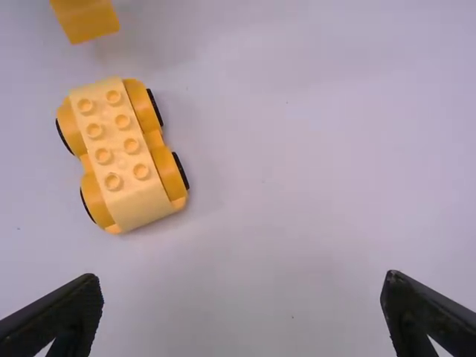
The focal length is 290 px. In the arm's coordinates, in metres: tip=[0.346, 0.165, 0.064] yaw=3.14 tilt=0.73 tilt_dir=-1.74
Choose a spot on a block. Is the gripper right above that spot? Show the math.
Block: pixel (134, 184)
Where the gripper would land: (218, 274)
Error right in the image ≈ -0.050 m
Error up in the image ≈ 0.050 m
Image right, in the arm's axes = (cos(yaw), sin(yaw)) = (cos(3.14), sin(3.14)) = (-1.000, 0.002)
Image up, in the arm's axes = (-sin(yaw), cos(yaw)) = (-0.002, -1.000)
Move = error right × image right + error up × image up = -0.050 × (-1.000, 0.002) + 0.050 × (-0.002, -1.000) = (0.050, -0.050) m
Goal = tip + move = (0.346, 0.165) + (0.050, -0.050) = (0.396, 0.115) m
Length of the move = √(0.050² + (-0.050)²) = 0.071 m
Lined up (within 0.02 m)? 0.071 ≥ 0.02, so no
